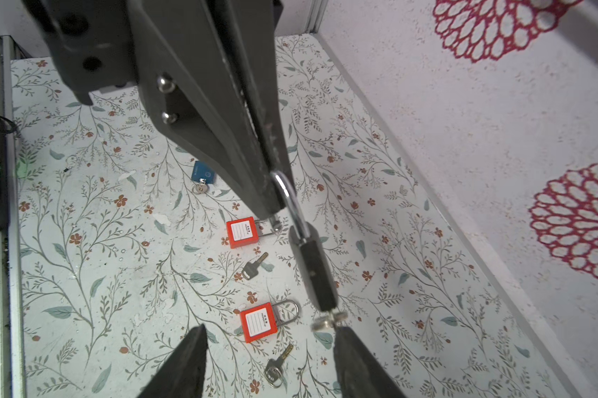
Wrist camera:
Is it correct to say that the steel shackle at 286,194 sits nearer to the camera than the ringed key at 278,365? Return JSON.
Answer: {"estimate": "yes"}
In the OpenGL convention, where the camera looks down the negative z axis, which object has the more negative z value, the ringed key at 278,365 or the steel shackle at 286,194? Return JSON.
Answer: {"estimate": "the ringed key"}
In OpenGL-style texture coordinates with v = 0 at the bottom of the image, which has the greater v, the ringed key at 278,365 or the steel shackle at 286,194? Return JSON.
Answer: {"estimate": "the steel shackle"}
